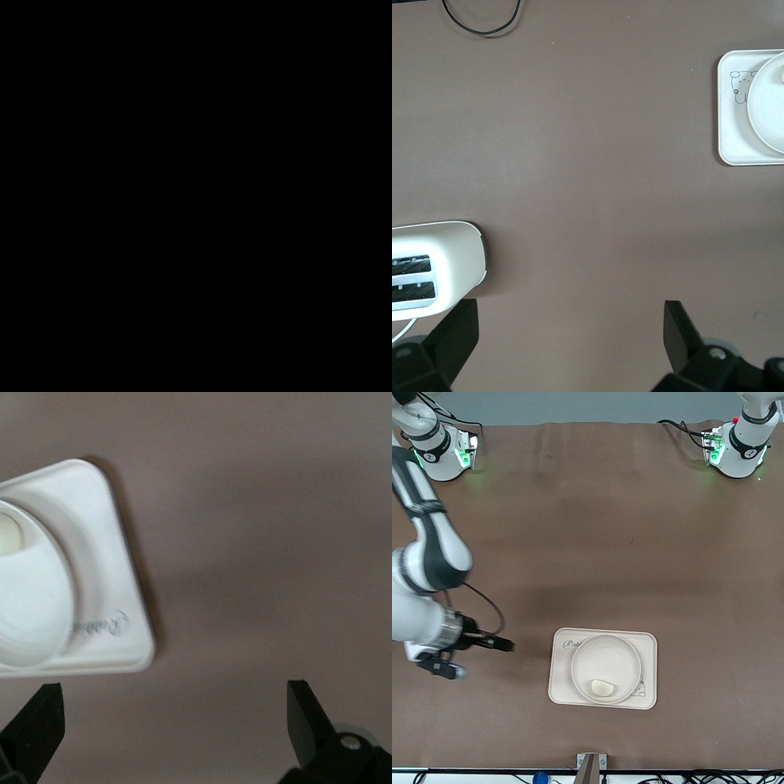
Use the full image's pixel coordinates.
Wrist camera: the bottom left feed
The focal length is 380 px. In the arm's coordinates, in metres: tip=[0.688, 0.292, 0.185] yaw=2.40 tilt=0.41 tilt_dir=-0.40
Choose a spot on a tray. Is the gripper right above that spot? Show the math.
Tray: at (105, 539)
Going straight down, the gripper lands at: (265, 569)
Offset right in the picture ≈ -0.157 m
Offset up in the picture ≈ 0.018 m
Picture right, in the arm's axes = (cos(yaw), sin(yaw)) = (cos(2.40), sin(2.40)) = (-0.737, 0.675)
Picture up, in the arm's axes = (-sin(yaw), cos(yaw)) = (-0.675, -0.737)
Move = offset right × picture right + offset up × picture up = -0.157 × (-0.737, 0.675) + 0.018 × (-0.675, -0.737) = (0.104, -0.119) m
New position = tip + move = (0.688, 0.292) + (0.104, -0.119) = (0.792, 0.173) m
Distance to move = √(0.104² + (-0.119)²) = 0.158 m
Lined up (within 0.02 m)? 0.158 ≥ 0.02, so no
